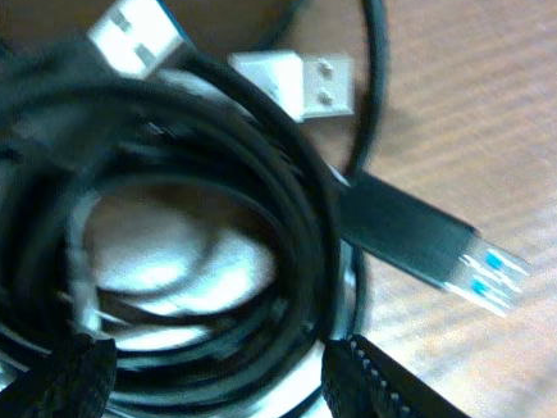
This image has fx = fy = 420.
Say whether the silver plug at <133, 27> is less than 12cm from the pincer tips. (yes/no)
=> yes
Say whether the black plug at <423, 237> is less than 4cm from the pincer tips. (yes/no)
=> no
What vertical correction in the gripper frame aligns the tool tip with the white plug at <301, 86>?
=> up by 5.4cm
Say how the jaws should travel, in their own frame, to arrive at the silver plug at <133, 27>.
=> left by 1.9cm, then up by 6.8cm, then forward by 3.5cm
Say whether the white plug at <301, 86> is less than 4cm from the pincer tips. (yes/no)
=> no
